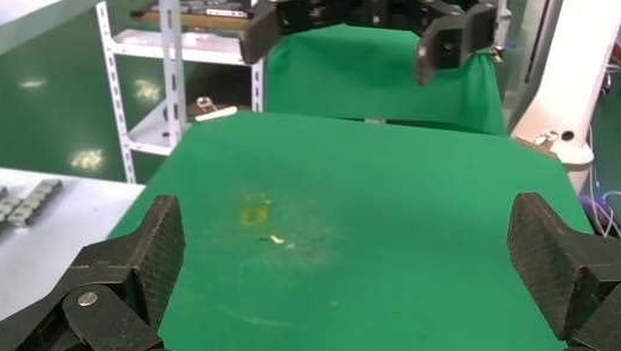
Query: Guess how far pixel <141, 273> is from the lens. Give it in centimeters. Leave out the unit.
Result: 11.8
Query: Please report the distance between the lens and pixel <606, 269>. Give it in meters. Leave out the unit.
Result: 0.117
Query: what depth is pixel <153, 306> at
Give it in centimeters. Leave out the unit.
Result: 12.4
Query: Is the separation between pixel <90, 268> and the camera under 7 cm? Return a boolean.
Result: false
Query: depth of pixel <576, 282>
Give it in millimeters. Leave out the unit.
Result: 119
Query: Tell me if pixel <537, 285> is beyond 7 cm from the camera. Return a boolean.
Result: true
